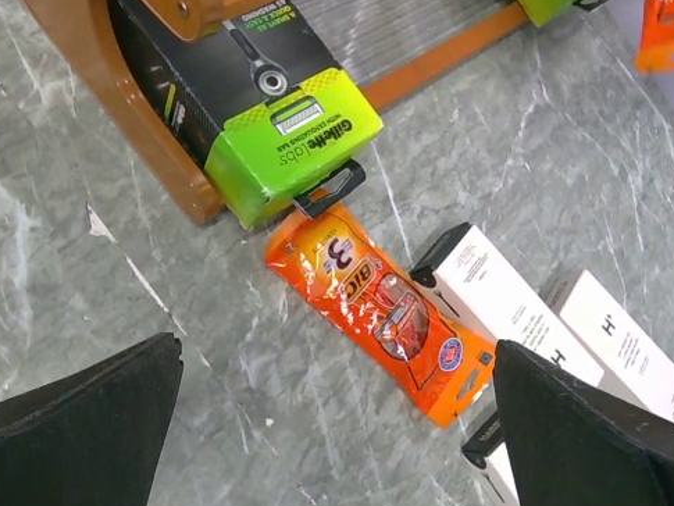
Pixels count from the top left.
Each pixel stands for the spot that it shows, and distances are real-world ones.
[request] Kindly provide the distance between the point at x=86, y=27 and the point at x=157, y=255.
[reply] Approximately 13.5 centimetres.
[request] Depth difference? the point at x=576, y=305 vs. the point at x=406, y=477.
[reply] Depth difference is 6.3 centimetres.
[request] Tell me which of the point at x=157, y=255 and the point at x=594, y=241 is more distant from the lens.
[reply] I'd go with the point at x=594, y=241.
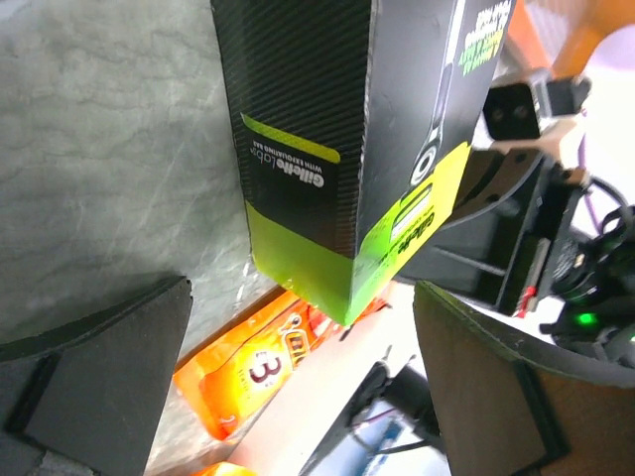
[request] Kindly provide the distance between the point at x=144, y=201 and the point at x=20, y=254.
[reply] Approximately 3.5 centimetres.
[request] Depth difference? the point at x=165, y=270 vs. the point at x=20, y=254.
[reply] Depth difference is 4.2 centimetres.
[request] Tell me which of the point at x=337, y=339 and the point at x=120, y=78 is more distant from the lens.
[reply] I'd go with the point at x=337, y=339.
